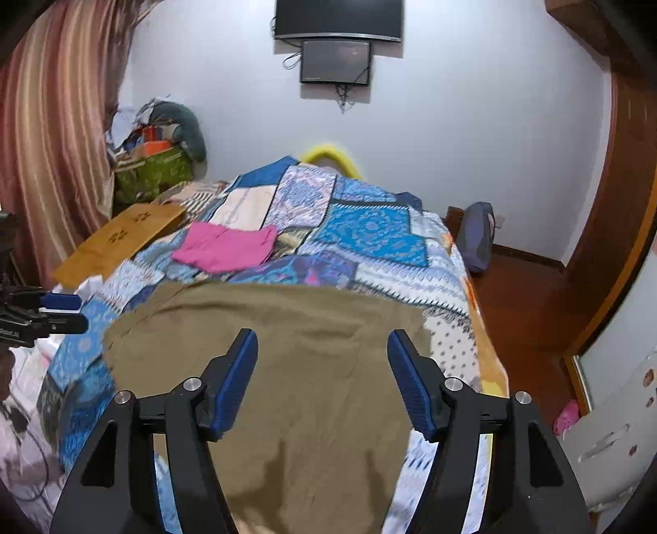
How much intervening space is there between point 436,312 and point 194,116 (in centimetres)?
185.2

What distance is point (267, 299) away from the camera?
0.31m

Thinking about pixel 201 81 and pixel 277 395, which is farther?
pixel 201 81

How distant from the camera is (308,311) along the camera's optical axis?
1.009 ft

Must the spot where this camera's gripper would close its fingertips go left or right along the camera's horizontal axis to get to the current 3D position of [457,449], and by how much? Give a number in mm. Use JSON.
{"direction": "right", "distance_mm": 34}

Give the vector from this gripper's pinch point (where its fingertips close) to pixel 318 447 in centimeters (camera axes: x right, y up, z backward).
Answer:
(-0.3, -12.4, -6.3)

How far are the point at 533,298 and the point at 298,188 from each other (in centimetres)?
164.2

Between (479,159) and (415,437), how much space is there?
1669 mm

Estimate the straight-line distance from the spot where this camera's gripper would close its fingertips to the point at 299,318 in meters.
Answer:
0.17

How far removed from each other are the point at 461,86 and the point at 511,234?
113.8 centimetres

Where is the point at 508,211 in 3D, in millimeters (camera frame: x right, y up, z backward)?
(1364, 442, -1420)

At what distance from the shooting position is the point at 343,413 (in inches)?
8.93

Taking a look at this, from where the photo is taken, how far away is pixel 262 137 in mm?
1484

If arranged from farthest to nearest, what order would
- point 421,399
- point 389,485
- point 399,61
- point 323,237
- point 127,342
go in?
point 399,61 → point 323,237 → point 127,342 → point 389,485 → point 421,399

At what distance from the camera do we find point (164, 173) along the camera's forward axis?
4.462ft

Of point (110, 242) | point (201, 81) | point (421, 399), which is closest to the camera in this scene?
point (421, 399)

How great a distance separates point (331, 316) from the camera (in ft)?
1.02

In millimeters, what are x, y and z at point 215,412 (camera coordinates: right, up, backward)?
(-32, -43, -64)

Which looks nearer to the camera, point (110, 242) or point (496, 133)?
point (110, 242)

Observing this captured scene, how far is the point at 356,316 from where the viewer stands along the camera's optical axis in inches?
12.73

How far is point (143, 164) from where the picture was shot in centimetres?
121.7

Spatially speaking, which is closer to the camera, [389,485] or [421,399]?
[421,399]

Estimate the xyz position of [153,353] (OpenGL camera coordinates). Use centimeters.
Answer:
(-19.0, -9.2, -23.3)

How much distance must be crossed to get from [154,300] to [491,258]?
6.435 feet

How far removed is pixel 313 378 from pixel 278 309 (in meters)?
0.10

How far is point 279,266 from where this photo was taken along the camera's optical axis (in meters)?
0.42

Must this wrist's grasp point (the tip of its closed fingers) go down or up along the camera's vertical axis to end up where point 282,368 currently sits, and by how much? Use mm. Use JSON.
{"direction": "down", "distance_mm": 64}
